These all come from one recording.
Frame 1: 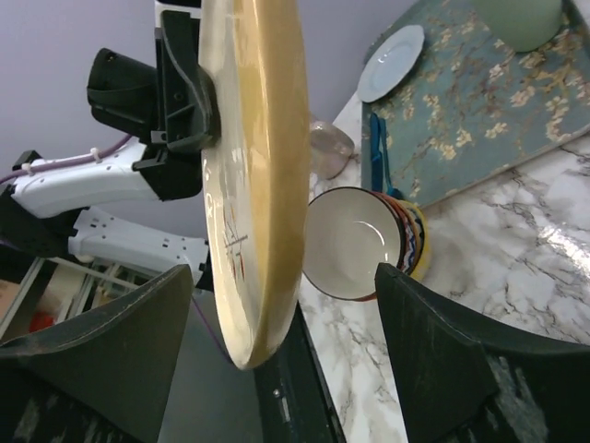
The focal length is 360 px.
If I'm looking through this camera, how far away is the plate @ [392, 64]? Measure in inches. 24.9
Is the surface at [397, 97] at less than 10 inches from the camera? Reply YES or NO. NO
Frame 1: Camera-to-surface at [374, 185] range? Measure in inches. 21.4
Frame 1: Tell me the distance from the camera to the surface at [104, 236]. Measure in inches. 20.6
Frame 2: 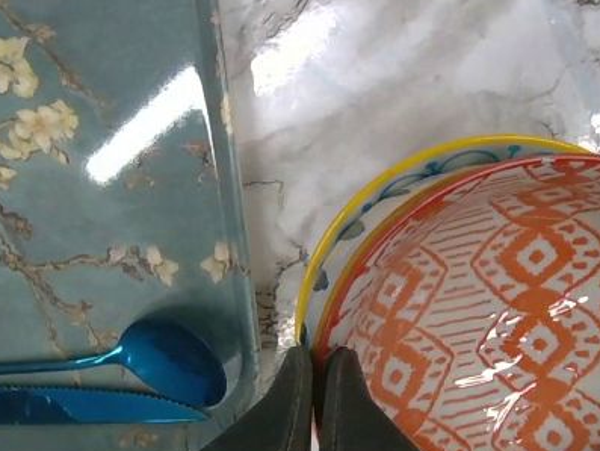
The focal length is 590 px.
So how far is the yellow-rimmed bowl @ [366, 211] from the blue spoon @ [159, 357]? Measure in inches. 4.3
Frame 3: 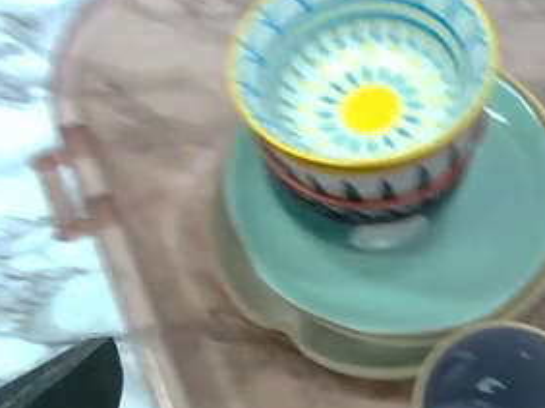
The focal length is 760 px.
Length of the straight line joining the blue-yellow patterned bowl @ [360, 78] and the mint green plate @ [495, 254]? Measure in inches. 4.9
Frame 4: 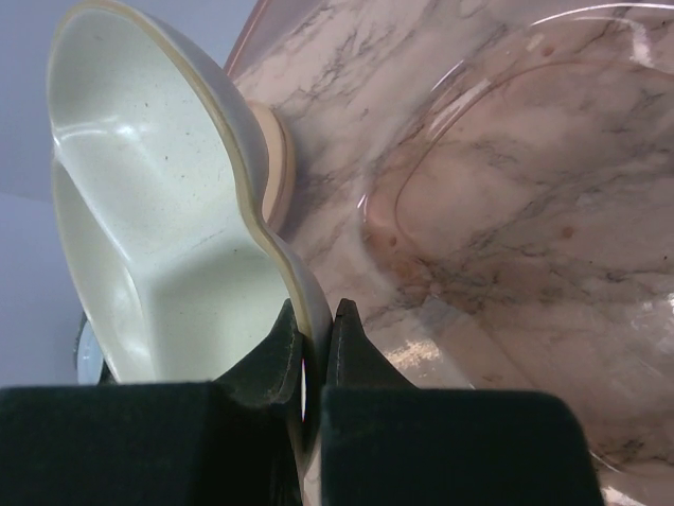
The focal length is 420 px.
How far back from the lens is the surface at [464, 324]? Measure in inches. 12.3
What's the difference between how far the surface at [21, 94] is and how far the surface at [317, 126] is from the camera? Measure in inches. 5.9
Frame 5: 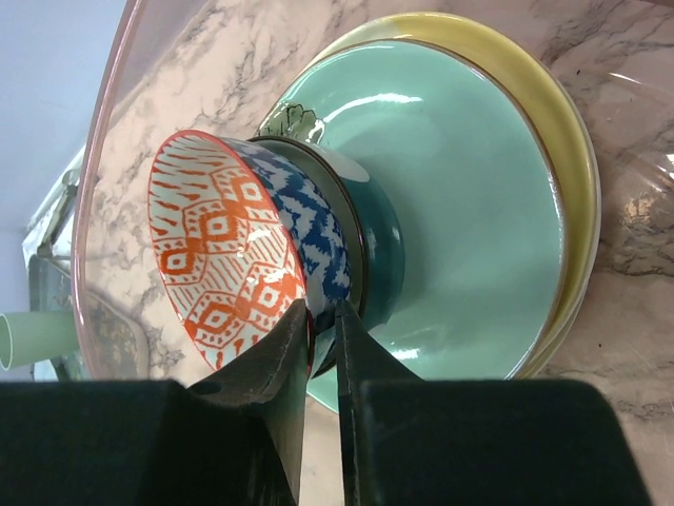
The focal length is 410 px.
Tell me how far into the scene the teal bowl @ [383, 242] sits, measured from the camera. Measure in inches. 7.0
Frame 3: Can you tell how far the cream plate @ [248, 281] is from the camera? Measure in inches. 17.8
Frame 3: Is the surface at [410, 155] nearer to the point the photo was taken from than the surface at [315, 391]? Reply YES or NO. YES
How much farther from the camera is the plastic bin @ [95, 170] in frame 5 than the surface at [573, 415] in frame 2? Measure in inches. 2.6
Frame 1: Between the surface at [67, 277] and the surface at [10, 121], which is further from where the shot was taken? surface at [67, 277]
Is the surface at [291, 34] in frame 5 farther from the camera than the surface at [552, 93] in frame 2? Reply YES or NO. YES
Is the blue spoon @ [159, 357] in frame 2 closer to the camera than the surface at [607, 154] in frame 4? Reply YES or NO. YES
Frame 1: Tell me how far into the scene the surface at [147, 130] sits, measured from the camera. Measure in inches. 13.8
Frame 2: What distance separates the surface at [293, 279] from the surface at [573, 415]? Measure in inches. 4.5
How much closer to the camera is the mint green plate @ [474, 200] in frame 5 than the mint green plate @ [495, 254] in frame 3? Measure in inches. 9.0
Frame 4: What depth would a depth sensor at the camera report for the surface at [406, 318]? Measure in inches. 13.7
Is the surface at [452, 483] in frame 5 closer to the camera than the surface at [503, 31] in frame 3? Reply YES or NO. YES
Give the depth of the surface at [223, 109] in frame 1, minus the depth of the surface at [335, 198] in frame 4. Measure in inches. -9.1
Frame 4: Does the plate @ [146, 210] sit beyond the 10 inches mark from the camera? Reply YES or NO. NO
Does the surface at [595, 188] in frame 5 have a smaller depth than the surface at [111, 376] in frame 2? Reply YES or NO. YES
